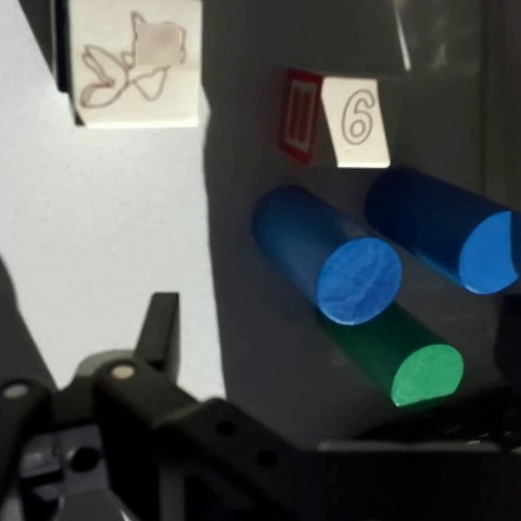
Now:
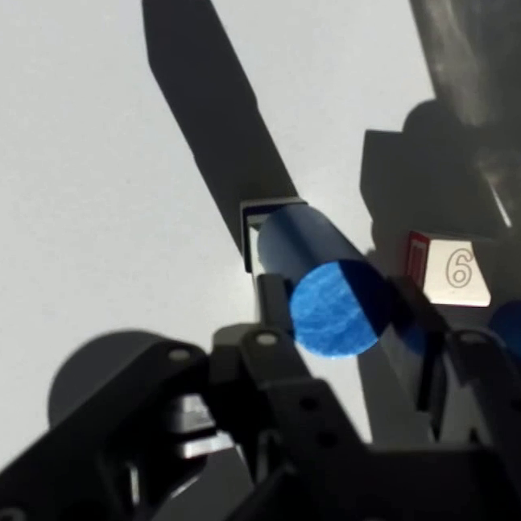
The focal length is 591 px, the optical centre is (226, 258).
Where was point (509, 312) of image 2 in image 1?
[394, 179]
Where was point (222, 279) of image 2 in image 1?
[20, 107]
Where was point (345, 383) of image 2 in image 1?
[191, 264]
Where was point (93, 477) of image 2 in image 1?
on the gripper
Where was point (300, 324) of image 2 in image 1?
moved
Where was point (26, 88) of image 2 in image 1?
out of view
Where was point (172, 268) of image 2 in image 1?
out of view
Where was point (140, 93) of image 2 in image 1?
out of view
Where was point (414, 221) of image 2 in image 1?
[297, 48]
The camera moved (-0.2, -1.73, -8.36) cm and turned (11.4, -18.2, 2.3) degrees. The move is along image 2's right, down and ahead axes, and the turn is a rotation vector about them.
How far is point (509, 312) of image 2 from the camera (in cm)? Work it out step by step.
Match in image 1: (394, 179)
Lens distortion: small
With the camera's turn undone = (394, 179) rotated by (-11.4, 18.2, -2.3) degrees = (622, 283)
Disparity in x = 622 − 509 = 113 px
Pixels from centre = 622 − 226 = 396 px
Depth = (focal length × move right − pixels from centre × move ahead) ÷ disparity = (591 × (-0.2) − 396 × (-8.36)) ÷ 113 = (-118.2 − (-3310.56)) ÷ 113 = 3192.36 ÷ 113 = 28.3 cm
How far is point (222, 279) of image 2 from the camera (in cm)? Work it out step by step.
Match in image 1: (20, 107)
Lens distortion: small
With the camera's turn undone = (20, 107) rotated by (-11.4, 18.2, -2.3) degrees = (216, 237)
Disparity in y = 237 − 279 = -42 px
Pixels from centre = 237 − 258 = -21 px
Depth = (focal length × move down − pixels from centre × move ahead) ÷ disparity = (591 × (-1.73) − (-21) × (-8.36)) ÷ (-42) = (-1022.43 − 175.56) ÷ (-42) = -1197.99 ÷ (-42) = 28.5 cm
